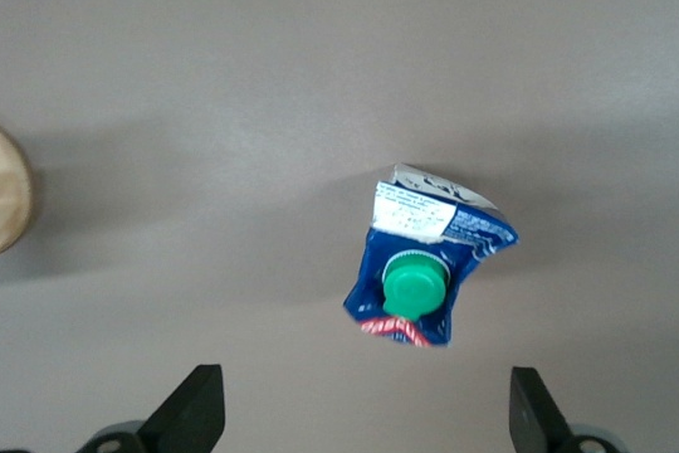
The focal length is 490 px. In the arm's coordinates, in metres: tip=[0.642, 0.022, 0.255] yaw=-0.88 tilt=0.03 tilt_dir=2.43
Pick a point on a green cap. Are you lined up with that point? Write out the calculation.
Green cap: at (411, 285)
Going straight down, the gripper lands at: (382, 318)
Gap right in the image ≈ 0.016 m
Gap up in the image ≈ 0.021 m
Image right, in the arm's axes = (cos(yaw), sin(yaw)) = (cos(-0.88), sin(-0.88)) = (0.637, -0.771)
Image up, in the arm's axes = (-sin(yaw), cos(yaw)) = (0.771, 0.637)
Move = gap right * image right + gap up * image up = 0.016 * (0.637, -0.771) + 0.021 * (0.771, 0.637) = (0.026, 0.001) m
Goal = tip + move = (0.642, 0.022) + (0.026, 0.001) = (0.668, 0.023) m
Distance to move = sqrt(0.026^2 + 0.001^2) = 0.026 m
Lined up (within 0.02 m)? 0.026 >= 0.02, so no
